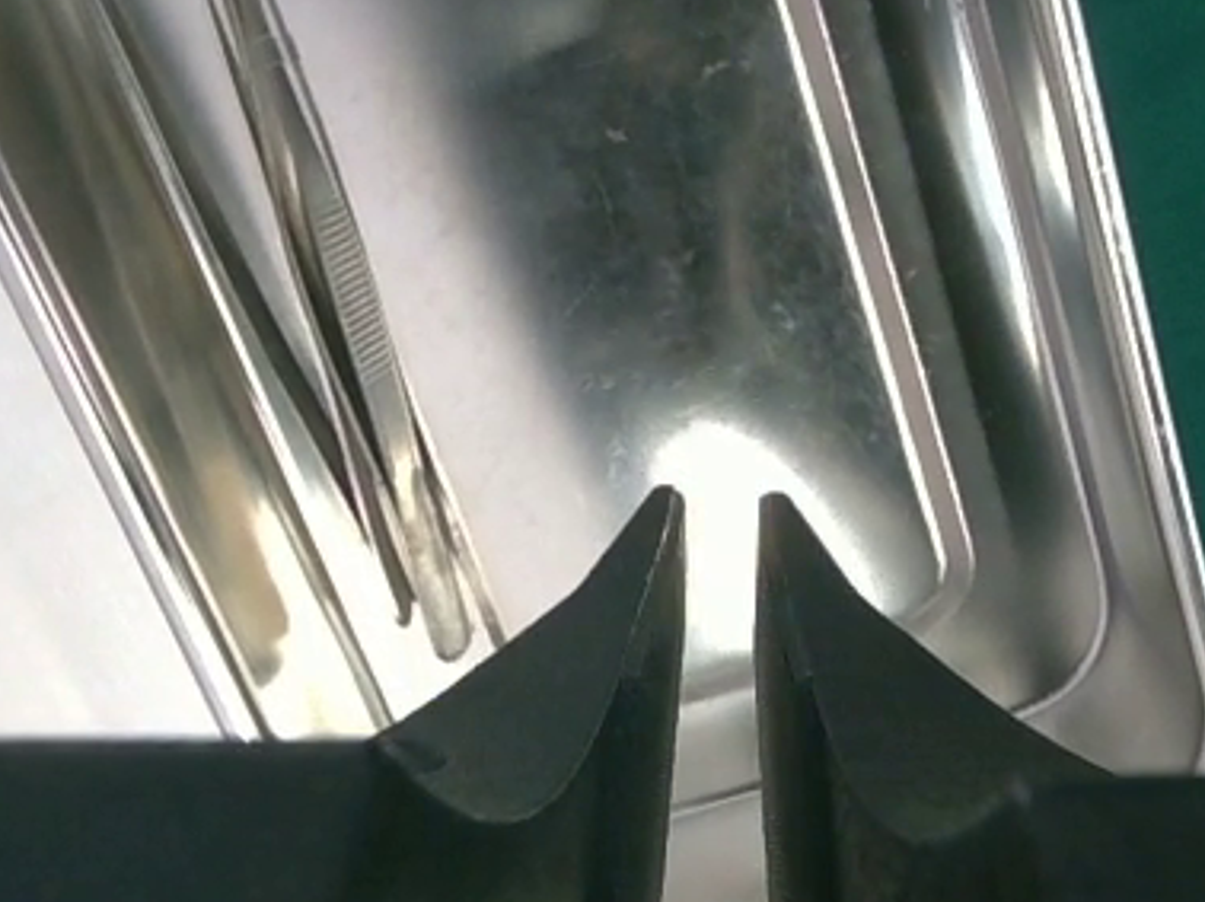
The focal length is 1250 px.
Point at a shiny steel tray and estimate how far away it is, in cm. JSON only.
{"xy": [482, 27], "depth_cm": 21.1}
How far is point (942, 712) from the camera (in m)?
0.083
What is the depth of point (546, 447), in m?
0.232
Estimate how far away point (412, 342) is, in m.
0.226
